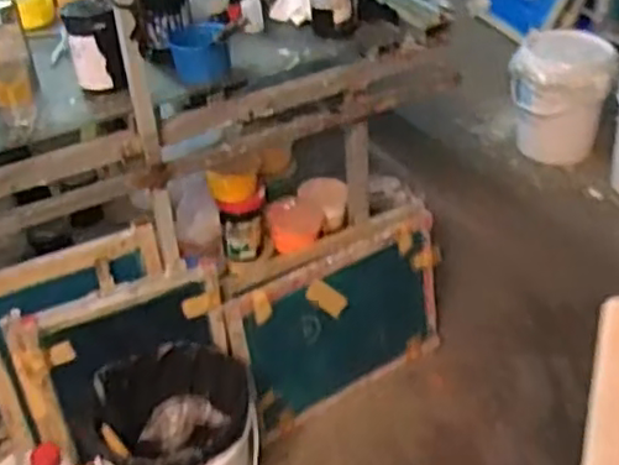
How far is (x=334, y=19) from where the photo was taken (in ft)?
5.33

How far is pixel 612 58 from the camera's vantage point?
8.001 ft

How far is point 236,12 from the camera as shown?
171.8 centimetres

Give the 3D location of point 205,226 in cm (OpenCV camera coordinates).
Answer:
(-25.3, -1.4, 193.9)

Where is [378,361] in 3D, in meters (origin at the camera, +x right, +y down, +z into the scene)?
(0.170, 0.316, 1.960)

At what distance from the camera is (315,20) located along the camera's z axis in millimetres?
1662

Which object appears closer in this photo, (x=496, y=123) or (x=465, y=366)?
(x=465, y=366)

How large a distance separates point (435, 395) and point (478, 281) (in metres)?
0.40

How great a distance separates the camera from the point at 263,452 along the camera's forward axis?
1.85m

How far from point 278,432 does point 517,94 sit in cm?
138.1

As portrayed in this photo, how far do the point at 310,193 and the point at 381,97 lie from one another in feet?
0.92

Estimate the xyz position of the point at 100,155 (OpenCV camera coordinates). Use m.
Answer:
(-0.391, -0.145, 1.483)

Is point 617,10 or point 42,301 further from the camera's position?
point 617,10

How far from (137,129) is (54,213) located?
2.447 feet

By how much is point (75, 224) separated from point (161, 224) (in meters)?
0.68

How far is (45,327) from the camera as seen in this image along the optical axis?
1553 millimetres

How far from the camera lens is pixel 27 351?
1.53m

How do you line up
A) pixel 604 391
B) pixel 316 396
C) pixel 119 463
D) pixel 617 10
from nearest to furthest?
pixel 604 391, pixel 119 463, pixel 316 396, pixel 617 10

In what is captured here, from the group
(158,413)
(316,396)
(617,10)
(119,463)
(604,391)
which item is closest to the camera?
(604,391)

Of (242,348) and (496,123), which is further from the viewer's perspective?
(496,123)

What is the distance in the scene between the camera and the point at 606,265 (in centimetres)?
220.8

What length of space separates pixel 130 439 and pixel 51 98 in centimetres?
68.4

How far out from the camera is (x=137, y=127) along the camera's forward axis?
1458 mm
